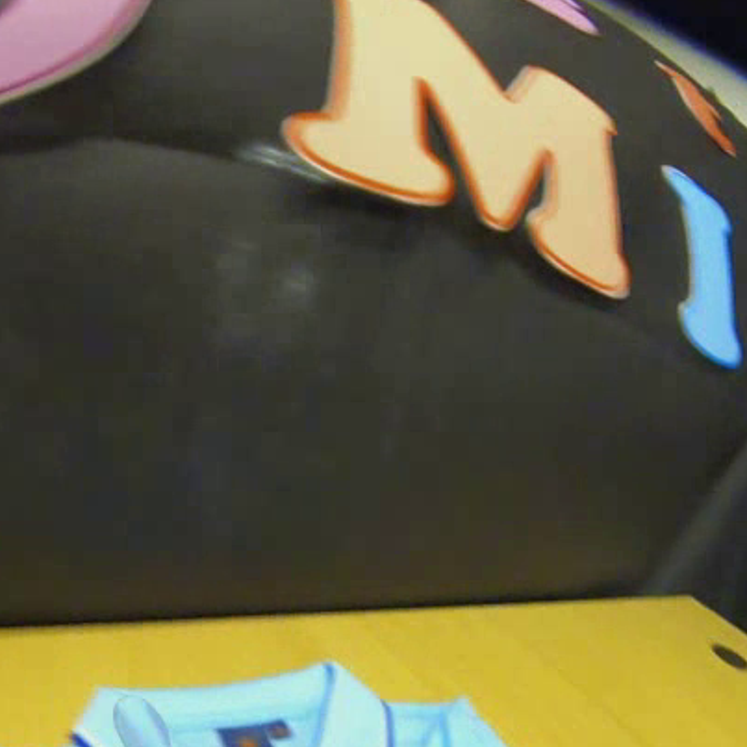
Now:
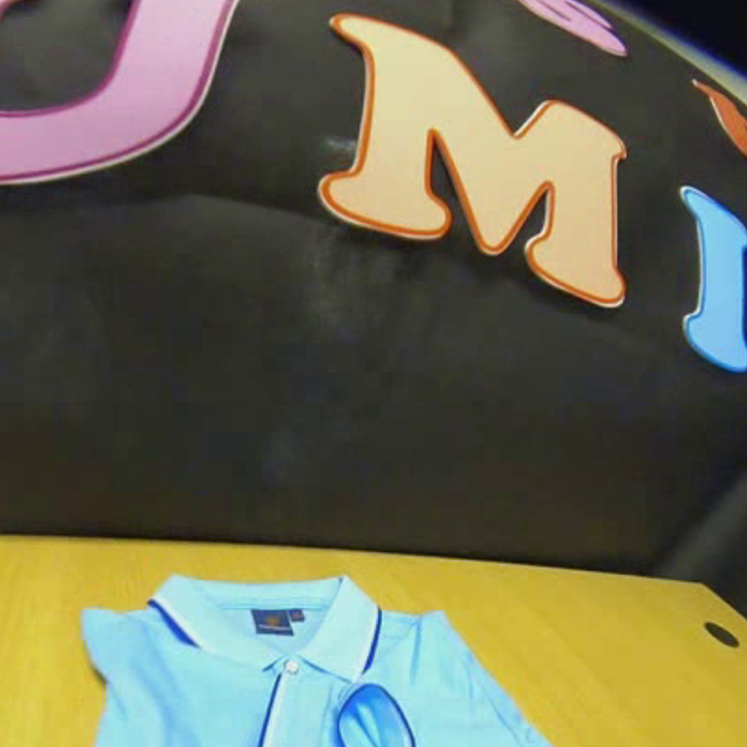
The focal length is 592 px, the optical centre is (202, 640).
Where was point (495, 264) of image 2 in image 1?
[498, 240]
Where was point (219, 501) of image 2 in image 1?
[151, 567]
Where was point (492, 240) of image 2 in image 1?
[495, 210]
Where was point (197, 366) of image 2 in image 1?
[111, 379]
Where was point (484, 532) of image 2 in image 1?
[479, 576]
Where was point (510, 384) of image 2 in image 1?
[511, 392]
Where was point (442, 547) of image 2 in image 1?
[431, 599]
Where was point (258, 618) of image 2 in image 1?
[228, 742]
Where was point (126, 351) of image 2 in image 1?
[9, 362]
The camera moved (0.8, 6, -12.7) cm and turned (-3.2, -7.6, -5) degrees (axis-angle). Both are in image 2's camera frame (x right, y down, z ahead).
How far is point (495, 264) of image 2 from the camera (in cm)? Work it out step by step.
Same point in image 1: (498, 240)
Lens distortion: too large to triangulate
Depth ≈ 34.7 cm
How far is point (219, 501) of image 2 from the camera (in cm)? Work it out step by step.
Same point in image 1: (151, 567)
Lens distortion: too large to triangulate
Depth ≈ 48.0 cm
